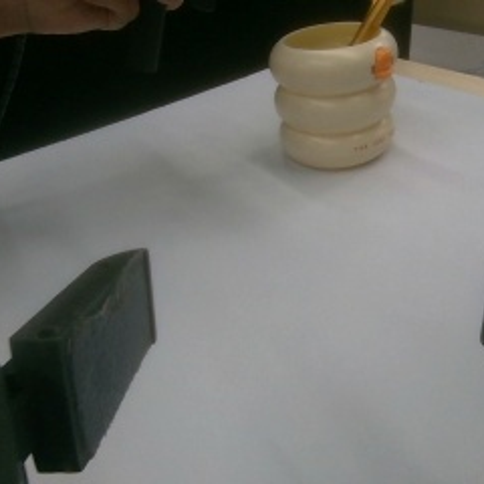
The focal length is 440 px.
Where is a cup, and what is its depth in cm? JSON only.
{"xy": [335, 91], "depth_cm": 33.1}
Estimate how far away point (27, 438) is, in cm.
6.6
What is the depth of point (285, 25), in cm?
61.1
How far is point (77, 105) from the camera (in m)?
0.509
